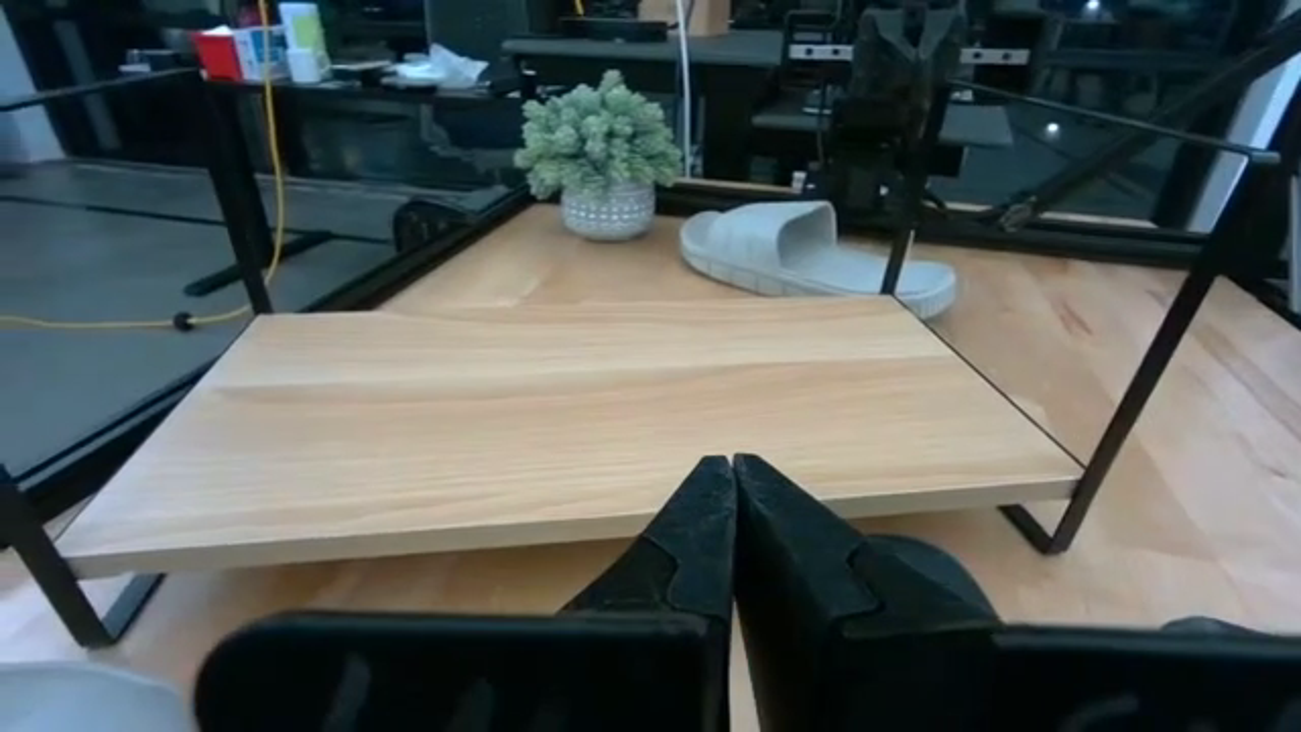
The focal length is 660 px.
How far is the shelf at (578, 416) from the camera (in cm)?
31.7
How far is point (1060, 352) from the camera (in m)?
0.48
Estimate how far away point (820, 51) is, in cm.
51.0
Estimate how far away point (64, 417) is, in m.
1.74
